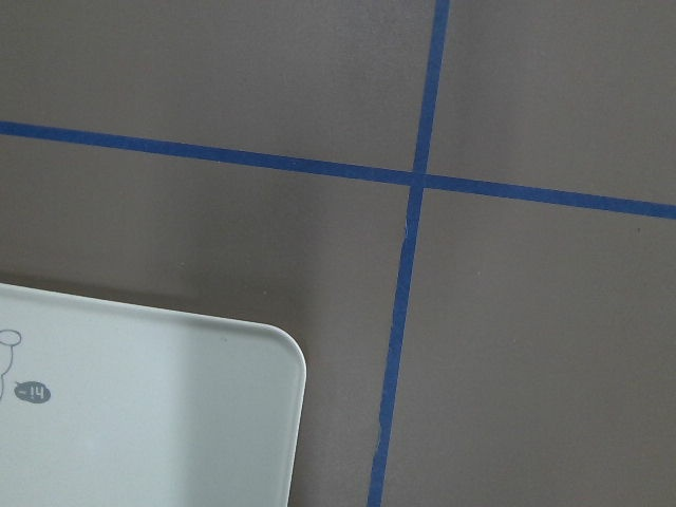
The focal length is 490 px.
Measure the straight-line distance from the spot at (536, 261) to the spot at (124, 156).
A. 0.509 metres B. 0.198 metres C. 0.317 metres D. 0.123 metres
C.
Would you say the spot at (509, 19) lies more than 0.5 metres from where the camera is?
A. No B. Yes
A.
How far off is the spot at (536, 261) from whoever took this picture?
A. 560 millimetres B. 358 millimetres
B.
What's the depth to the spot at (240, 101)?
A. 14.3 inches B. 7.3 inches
A.
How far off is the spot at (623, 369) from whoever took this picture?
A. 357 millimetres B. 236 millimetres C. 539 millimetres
A.
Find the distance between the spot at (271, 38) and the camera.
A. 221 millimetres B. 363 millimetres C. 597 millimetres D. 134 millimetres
B.
